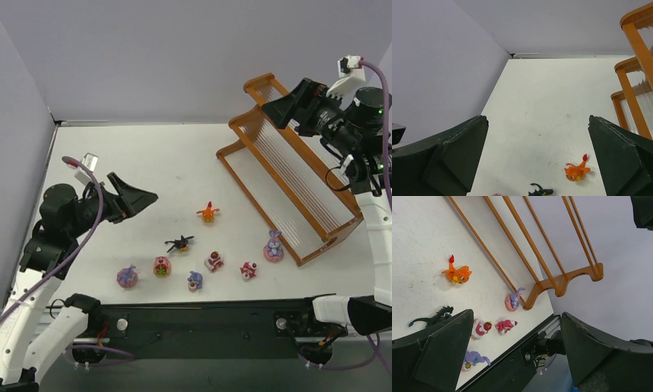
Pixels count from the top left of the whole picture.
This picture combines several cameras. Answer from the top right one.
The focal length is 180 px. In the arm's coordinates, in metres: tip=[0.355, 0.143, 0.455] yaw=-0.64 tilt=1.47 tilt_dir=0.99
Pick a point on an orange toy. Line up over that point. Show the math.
Orange toy: pixel (577, 171)
Where the gripper would land: (623, 176)
Offset right in the picture ≈ -0.111 m
Offset up in the picture ≈ 0.017 m
Picture right, in the arm's axes = (cos(yaw), sin(yaw)) = (cos(-0.64), sin(-0.64)) = (0.802, -0.597)
Picture up, in the arm's axes = (-sin(yaw), cos(yaw)) = (0.597, 0.802)
Move = offset right × picture right + offset up × picture up = -0.111 × (0.802, -0.597) + 0.017 × (0.597, 0.802) = (-0.079, 0.080) m
New position = tip + move = (0.355, 0.143) + (-0.079, 0.080) = (0.276, 0.223) m
Length of the move = √((-0.079)² + 0.080²) = 0.112 m
Lined up before the move (within 0.02 m)? 0.112 ≥ 0.02, so no
